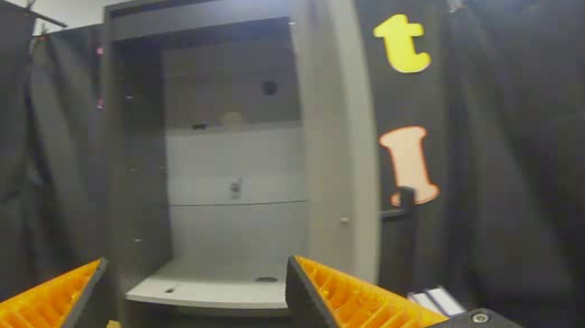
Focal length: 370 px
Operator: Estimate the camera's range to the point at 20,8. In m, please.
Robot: I'd say 0.994 m.
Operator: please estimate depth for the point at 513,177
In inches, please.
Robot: Around 44.0 in.
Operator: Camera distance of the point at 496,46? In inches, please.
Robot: The depth is 44.3 in.
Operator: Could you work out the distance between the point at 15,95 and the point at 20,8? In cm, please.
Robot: It comes to 40.2 cm.
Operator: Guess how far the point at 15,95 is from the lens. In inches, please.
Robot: Around 40.7 in.
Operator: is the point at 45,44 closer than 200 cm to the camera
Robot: Yes
